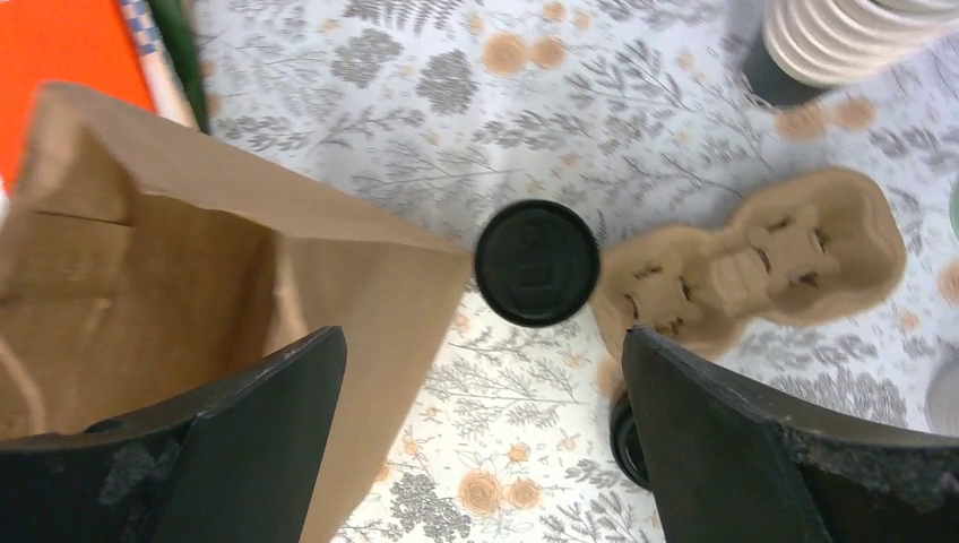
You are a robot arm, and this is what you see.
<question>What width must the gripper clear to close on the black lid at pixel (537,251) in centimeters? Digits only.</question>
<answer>8.3</answer>
